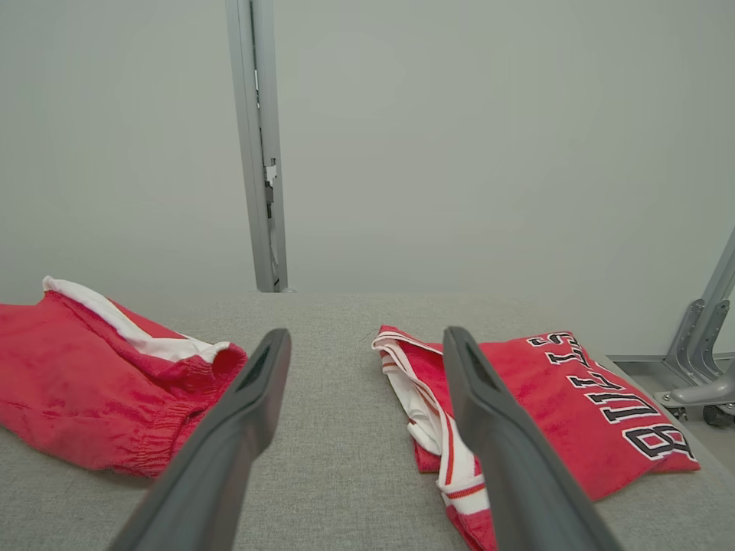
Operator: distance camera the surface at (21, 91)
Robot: About 578 mm
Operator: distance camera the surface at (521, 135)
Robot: About 694 mm
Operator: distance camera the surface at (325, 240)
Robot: About 748 mm
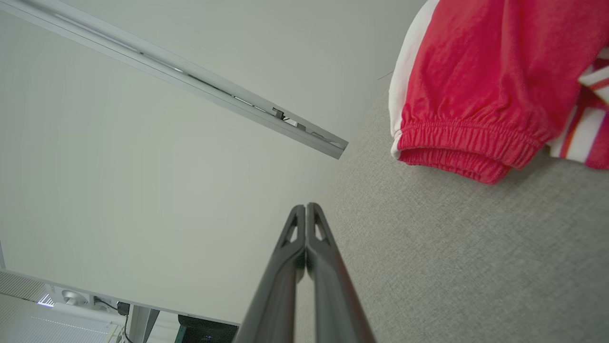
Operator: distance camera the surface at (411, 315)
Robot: About 171 mm
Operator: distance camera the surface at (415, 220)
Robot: About 202 mm
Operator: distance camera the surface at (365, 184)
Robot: About 302 mm
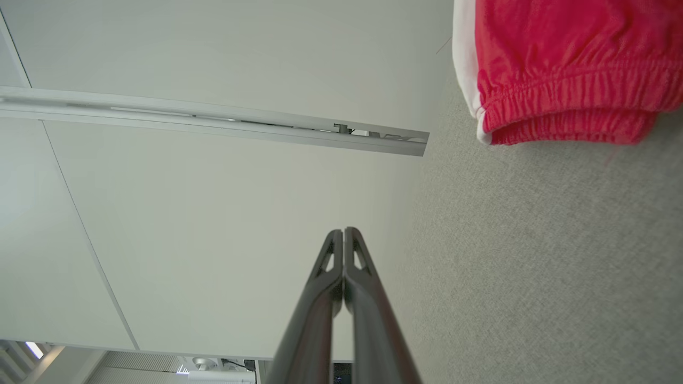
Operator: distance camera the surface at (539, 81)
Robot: About 119 mm
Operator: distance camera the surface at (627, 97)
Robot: About 91 mm
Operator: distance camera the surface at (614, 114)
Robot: About 99 mm
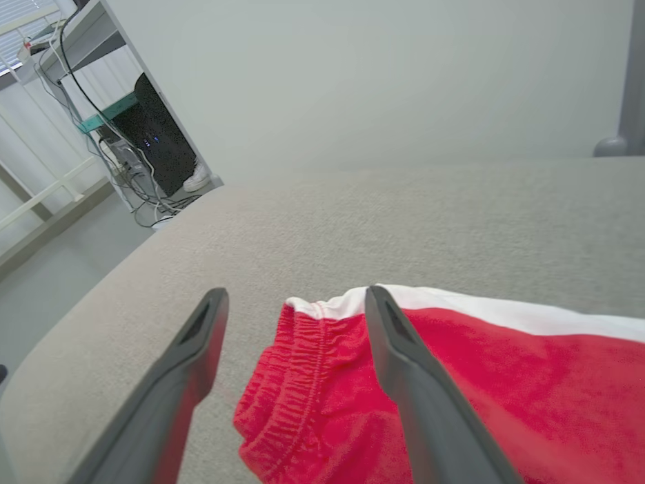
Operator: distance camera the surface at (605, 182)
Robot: About 272 mm
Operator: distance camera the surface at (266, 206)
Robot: About 446 mm
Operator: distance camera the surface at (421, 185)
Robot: About 352 mm
